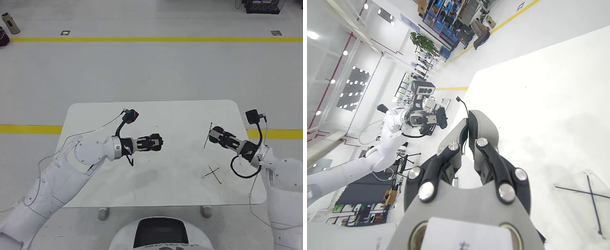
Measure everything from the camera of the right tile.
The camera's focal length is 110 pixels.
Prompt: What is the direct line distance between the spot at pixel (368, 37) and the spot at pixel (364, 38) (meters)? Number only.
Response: 0.35

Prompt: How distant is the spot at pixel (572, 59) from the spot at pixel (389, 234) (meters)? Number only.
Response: 0.76

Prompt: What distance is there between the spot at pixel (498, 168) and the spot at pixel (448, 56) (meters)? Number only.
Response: 5.77

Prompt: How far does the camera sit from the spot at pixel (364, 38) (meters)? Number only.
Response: 5.33

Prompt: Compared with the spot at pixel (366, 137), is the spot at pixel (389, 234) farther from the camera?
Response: No

